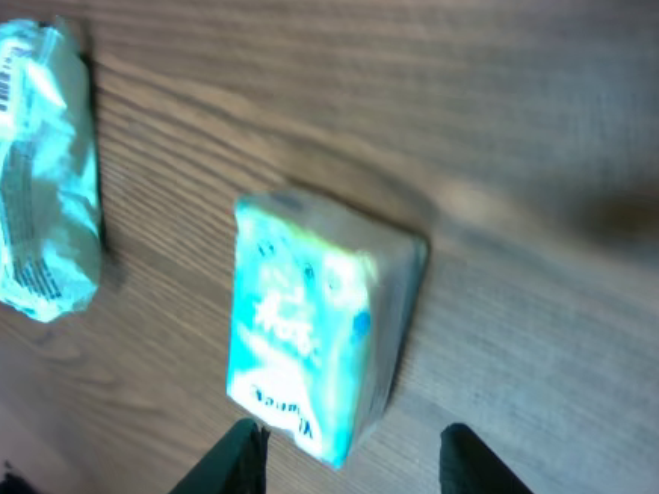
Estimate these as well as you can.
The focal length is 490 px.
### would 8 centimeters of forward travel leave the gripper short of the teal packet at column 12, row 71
Yes.

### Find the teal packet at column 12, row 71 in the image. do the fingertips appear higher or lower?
In the image, the fingertips appear lower than the teal packet at column 12, row 71.

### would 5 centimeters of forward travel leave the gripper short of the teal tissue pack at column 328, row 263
No.

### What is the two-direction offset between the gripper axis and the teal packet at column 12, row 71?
In the end effector's frame, pointing the fingers straight at the teal packet at column 12, row 71 calls for a shift of 0.125 meters to the left and 0.063 meters up.

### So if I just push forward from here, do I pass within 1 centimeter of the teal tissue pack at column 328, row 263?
No.

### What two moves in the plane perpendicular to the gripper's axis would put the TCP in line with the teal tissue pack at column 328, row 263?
In the gripper's frame, pointing the fingers straight at the teal tissue pack at column 328, row 263 calls for a shift of 0.009 meters to the left and 0.023 meters up.

